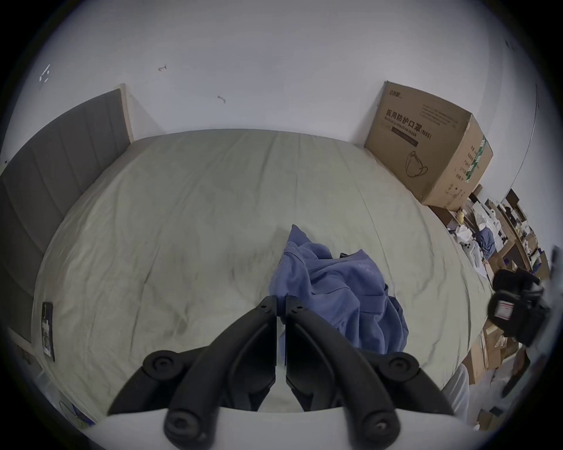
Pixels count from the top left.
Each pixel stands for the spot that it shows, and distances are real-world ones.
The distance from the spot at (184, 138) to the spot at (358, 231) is 32.5 inches.
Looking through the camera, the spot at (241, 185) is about 17.0 inches away.
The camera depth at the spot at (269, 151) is 23.8 inches.
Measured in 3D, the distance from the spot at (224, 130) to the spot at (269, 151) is 14.1 inches.
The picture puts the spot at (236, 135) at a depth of 27.6 inches.
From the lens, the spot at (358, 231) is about 14.9 inches away.
